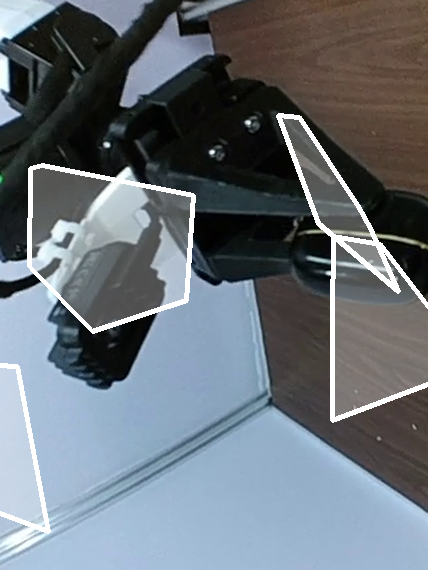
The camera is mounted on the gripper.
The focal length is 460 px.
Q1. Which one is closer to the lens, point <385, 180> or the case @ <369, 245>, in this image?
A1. The case @ <369, 245> is closer to the camera.

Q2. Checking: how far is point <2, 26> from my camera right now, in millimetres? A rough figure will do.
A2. The camera is 244 mm from point <2, 26>.

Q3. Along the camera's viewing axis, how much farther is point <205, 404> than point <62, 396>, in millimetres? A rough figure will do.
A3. About 169 mm further away.

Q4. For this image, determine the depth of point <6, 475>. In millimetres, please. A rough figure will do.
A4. That's 672 mm.

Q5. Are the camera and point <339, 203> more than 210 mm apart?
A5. No.

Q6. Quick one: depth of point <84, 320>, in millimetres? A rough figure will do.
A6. I'd say 156 mm.

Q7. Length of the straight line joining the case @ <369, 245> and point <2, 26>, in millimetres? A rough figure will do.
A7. Best guess: 267 mm.

